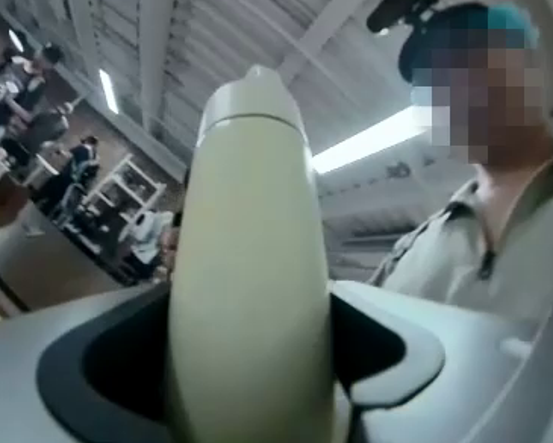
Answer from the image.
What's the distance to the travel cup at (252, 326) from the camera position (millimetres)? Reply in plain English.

From the lens, the travel cup at (252, 326) is about 69mm away.

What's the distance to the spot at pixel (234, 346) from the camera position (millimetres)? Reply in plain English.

From the lens, the spot at pixel (234, 346) is about 69mm away.

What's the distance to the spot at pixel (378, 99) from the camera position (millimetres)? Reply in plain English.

From the lens, the spot at pixel (378, 99) is about 1736mm away.

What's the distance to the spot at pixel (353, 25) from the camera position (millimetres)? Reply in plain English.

From the lens, the spot at pixel (353, 25) is about 1259mm away.

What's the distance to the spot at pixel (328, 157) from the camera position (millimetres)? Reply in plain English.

From the lens, the spot at pixel (328, 157) is about 1801mm away.

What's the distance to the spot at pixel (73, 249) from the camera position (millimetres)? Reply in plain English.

From the lens, the spot at pixel (73, 249) is about 886mm away.

